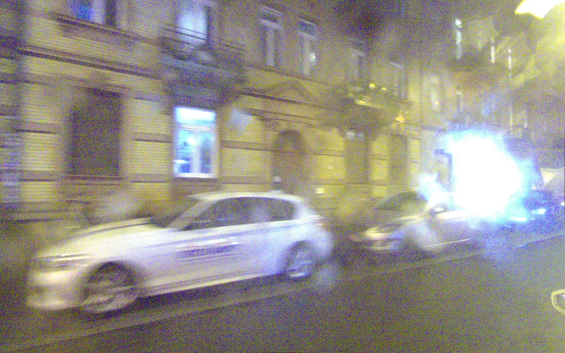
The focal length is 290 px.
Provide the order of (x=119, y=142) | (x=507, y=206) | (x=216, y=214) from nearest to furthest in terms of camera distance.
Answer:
(x=216, y=214), (x=119, y=142), (x=507, y=206)

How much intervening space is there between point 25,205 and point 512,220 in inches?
583

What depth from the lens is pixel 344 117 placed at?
11122 mm

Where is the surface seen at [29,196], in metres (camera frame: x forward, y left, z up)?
(6.55, 5.77, -0.39)

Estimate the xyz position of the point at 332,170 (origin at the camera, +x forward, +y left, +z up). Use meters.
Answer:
(11.13, -1.82, 0.30)

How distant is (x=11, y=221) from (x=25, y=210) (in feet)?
1.01

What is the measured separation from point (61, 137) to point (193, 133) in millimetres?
3134

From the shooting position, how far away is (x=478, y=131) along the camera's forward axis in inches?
602

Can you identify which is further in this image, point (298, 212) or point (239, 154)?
point (239, 154)

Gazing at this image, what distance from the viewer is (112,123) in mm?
7557

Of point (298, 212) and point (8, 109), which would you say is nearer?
point (298, 212)

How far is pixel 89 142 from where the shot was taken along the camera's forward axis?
286 inches

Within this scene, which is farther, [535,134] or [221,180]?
[535,134]

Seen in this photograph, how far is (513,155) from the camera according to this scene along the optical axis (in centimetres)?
1881

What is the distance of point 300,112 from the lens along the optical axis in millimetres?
10353

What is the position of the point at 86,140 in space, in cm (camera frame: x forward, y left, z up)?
(725, 495, 91)

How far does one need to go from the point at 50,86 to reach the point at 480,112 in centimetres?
2040

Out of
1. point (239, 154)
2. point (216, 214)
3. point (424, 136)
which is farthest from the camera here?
point (424, 136)

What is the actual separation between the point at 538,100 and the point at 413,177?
1597 centimetres

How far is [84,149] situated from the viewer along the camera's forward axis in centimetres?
720

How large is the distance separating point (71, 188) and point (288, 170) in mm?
6370

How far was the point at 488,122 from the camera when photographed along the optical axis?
688 inches

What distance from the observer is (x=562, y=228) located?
33.3 ft
